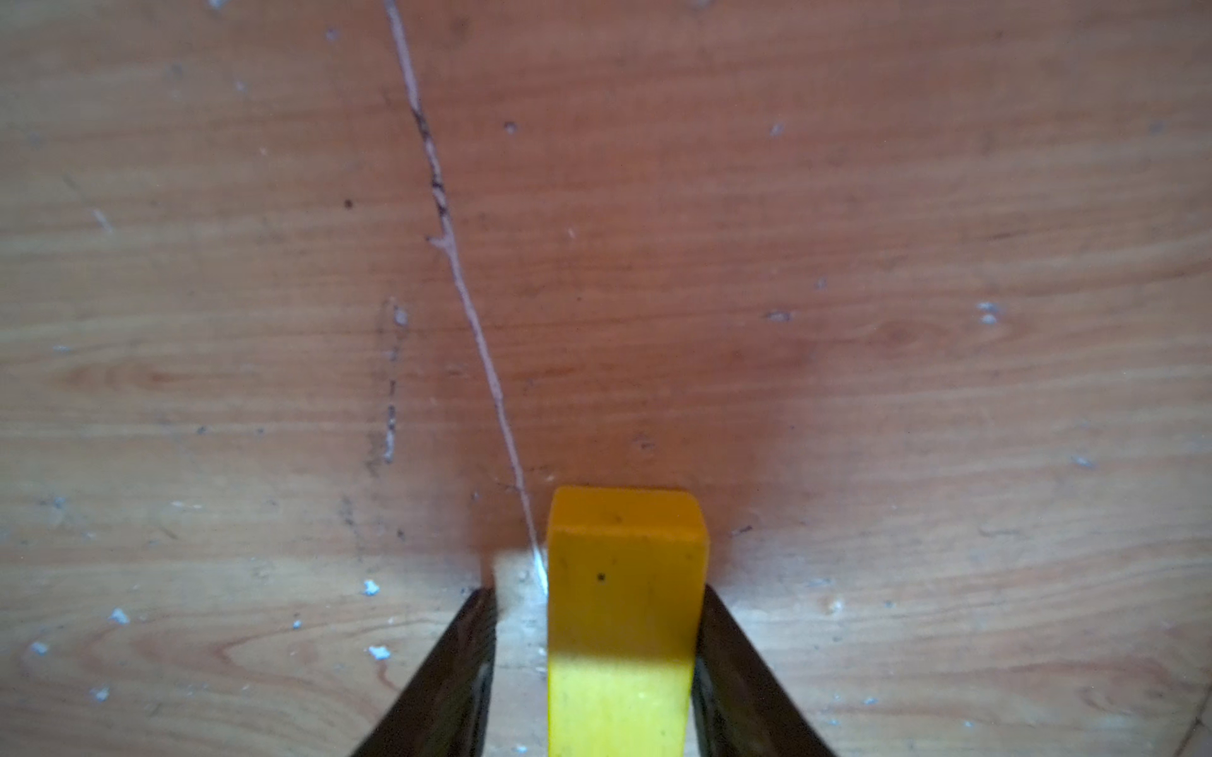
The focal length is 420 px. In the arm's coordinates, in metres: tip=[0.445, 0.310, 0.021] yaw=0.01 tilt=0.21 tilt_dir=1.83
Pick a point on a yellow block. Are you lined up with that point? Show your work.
Yellow block: pixel (625, 537)
Spot straight below the gripper: (597, 611)
Gap right in the image ≈ 0.005 m
Gap up in the image ≈ 0.028 m
Image right, in the arm's axes = (cos(yaw), sin(yaw)) = (cos(0.01), sin(0.01)) = (1.000, 0.010)
Image up, in the arm's axes = (-sin(yaw), cos(yaw)) = (-0.010, 1.000)
Move = gap right × image right + gap up × image up = 0.005 × (1.000, 0.010) + 0.028 × (-0.010, 1.000) = (0.005, 0.028) m
Goal = tip + move = (0.445, 0.310) + (0.005, 0.028) = (0.450, 0.338) m
Distance to move = √(0.005² + 0.028²) = 0.028 m
Lined up (within 0.02 m)? 0.028 ≥ 0.02, so no
